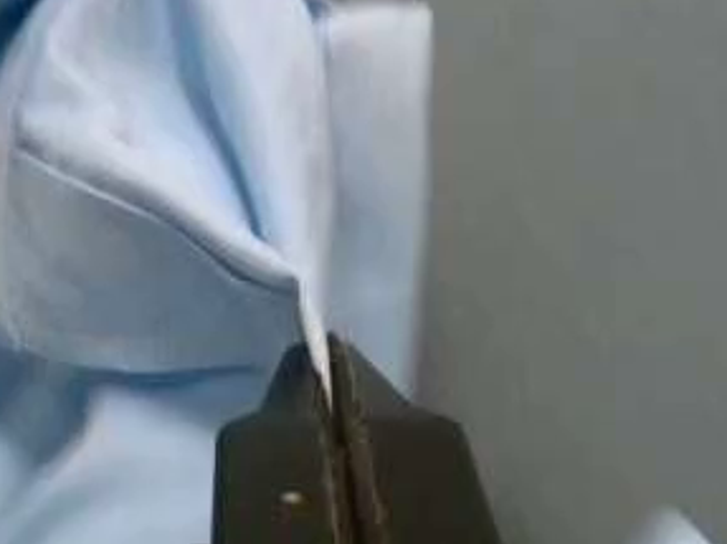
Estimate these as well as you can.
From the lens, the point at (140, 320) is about seventeen centimetres away.
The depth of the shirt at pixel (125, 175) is sixteen centimetres.
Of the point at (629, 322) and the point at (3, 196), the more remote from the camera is the point at (629, 322).
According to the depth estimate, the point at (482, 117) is thirty-six centimetres from the camera.
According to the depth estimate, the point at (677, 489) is thirty-four centimetres from the camera.
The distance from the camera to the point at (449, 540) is eleven centimetres.
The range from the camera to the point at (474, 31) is thirty-six centimetres.
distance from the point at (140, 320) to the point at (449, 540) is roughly nine centimetres
